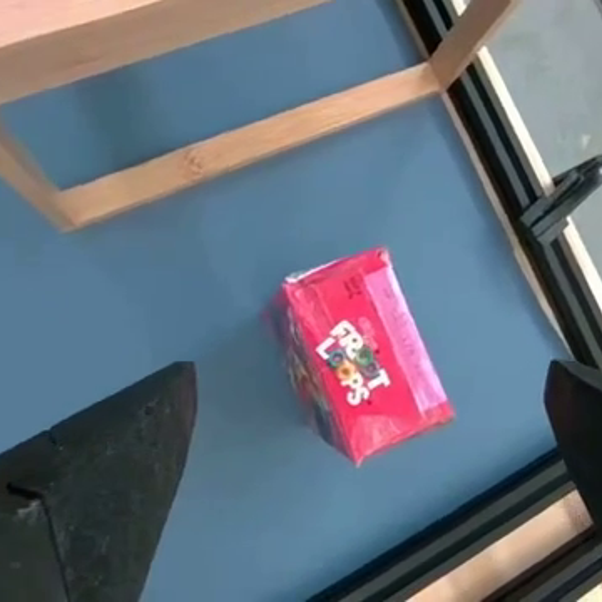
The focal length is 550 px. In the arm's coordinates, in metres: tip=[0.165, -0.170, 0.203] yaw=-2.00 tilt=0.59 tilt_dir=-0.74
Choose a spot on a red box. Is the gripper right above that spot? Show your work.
Red box: pixel (360, 367)
Where the gripper would land: (274, 405)
Offset right in the picture ≈ 0.019 m
Offset up in the picture ≈ 0.013 m
Picture right, in the arm's axes = (cos(yaw), sin(yaw)) = (cos(-2.00), sin(-2.00)) = (-0.416, -0.909)
Picture up, in the arm's axes = (-sin(yaw), cos(yaw)) = (0.909, -0.416)
Move = offset right × picture right + offset up × picture up = 0.019 × (-0.416, -0.909) + 0.013 × (0.909, -0.416) = (0.004, -0.023) m
Goal = tip + move = (0.165, -0.170) + (0.004, -0.023) = (0.169, -0.193) m
Distance to move = √(0.004² + (-0.023)²) = 0.023 m
Lined up (within 0.02 m)? 0.023 ≥ 0.02, so no
